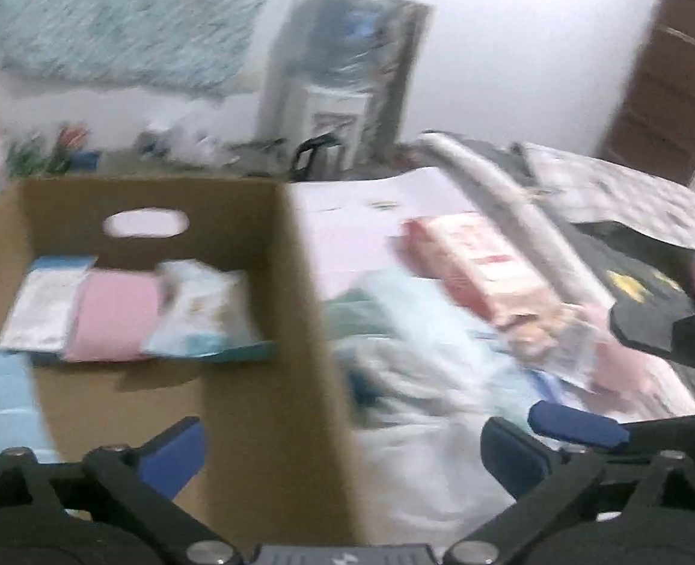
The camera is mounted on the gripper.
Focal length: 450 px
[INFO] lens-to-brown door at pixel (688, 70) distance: 197 centimetres
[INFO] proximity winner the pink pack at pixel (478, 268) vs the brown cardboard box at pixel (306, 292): the brown cardboard box
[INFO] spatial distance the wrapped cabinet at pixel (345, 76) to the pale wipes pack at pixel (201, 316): 152 centimetres
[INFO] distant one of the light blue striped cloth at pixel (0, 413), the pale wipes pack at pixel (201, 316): the pale wipes pack
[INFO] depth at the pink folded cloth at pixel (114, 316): 36 centimetres
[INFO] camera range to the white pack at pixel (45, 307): 35 centimetres
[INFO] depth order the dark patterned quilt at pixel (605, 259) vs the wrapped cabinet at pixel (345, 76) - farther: the wrapped cabinet
